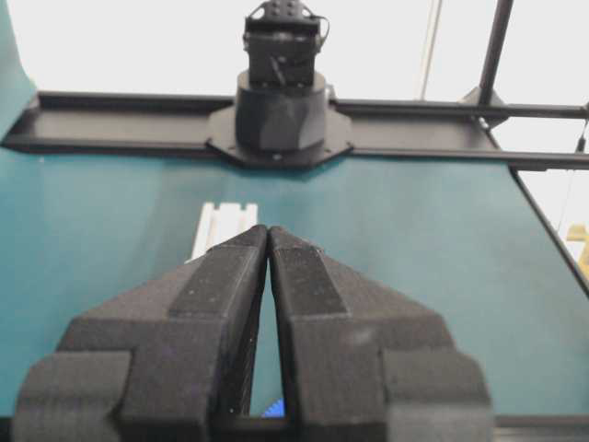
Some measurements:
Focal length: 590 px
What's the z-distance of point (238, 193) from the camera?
Approximately 29.3 inches.
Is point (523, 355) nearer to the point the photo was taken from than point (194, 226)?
Yes.
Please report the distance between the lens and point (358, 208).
Approximately 28.2 inches.
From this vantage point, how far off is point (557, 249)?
Approximately 25.4 inches.
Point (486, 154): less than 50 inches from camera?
Yes.
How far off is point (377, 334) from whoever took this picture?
Approximately 3.6 inches.
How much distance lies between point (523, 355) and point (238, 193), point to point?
Approximately 15.2 inches.
